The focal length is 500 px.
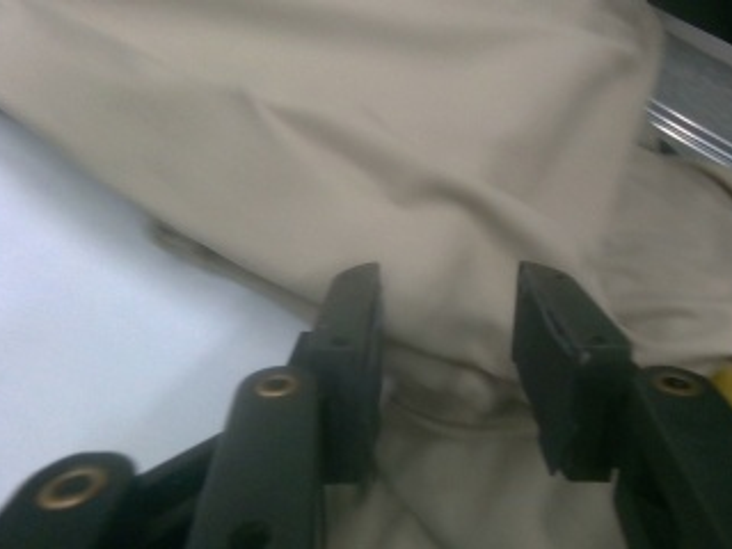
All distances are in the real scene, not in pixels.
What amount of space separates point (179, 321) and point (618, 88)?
15.9cm

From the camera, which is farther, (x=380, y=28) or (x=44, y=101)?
(x=380, y=28)

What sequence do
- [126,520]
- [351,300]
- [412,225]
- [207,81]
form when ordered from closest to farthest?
[126,520] → [351,300] → [412,225] → [207,81]

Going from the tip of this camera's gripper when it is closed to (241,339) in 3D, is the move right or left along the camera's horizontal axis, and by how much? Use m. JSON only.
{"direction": "left", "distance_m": 0.045}

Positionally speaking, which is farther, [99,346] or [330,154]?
[330,154]

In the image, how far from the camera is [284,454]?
0.058m

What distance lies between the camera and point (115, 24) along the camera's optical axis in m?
0.162

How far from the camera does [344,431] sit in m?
0.072

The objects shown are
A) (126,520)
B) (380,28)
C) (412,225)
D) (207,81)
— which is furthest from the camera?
(380,28)

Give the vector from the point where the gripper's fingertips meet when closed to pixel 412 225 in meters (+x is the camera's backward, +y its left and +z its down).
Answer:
(-0.003, 0.007, -0.019)

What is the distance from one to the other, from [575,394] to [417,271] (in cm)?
4.4

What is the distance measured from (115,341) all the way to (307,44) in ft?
0.357

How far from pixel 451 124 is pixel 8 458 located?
12.9 cm

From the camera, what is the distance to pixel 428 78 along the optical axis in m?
0.158

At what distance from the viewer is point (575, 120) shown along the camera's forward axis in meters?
0.158

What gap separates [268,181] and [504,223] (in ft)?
0.190

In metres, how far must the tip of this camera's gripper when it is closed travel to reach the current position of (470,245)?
0.016

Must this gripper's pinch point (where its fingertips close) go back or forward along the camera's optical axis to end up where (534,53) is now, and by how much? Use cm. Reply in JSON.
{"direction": "forward", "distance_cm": 5.0}

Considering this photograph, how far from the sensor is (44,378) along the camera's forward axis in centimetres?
9.9

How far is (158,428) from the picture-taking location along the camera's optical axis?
9.8 centimetres

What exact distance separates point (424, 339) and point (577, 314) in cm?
3.3

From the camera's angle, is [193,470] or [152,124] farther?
[152,124]

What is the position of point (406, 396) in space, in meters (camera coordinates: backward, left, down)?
(-0.106, -0.009, 0.026)

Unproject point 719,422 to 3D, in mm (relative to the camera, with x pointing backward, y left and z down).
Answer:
(-58, -44, 18)

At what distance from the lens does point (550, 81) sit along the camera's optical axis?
0.516 ft

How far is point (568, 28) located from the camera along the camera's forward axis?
0.552 ft

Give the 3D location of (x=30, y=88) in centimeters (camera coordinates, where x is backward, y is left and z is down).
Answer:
(-13.3, 8.6, -4.8)
